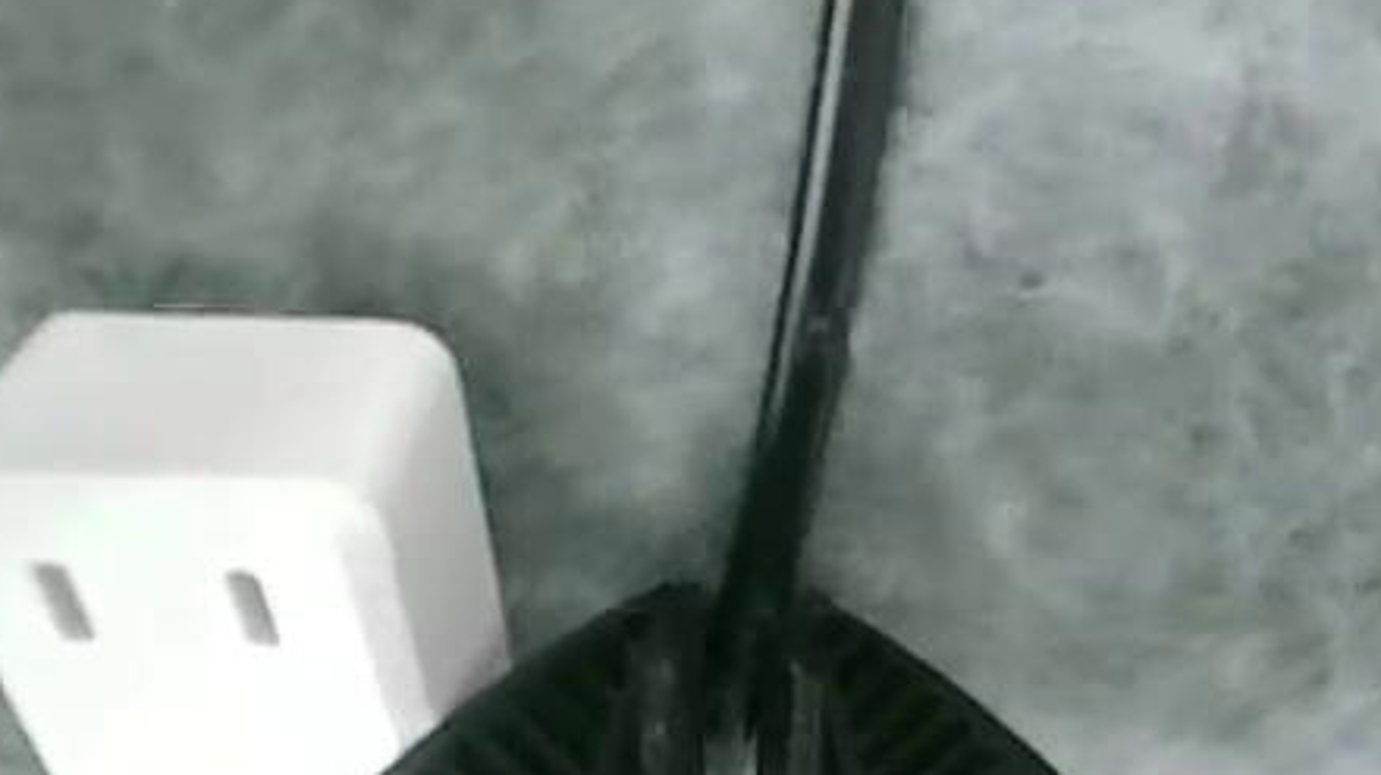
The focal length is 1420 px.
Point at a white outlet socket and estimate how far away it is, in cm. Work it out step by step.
Position in the image: (214, 594)
Edge pixels: (19, 717), (444, 348)
Apparent span = sqrt((444 - 19)**2 + (717 - 348)**2) = 563 px
Actual span ~ 4.4 cm
Depth = focal length * actual span / apparent span = 1420 * 4.4 / 563 = 11.1 cm
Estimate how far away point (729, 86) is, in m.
0.103
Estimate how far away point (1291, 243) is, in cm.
10.8
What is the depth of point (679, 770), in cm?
11.8
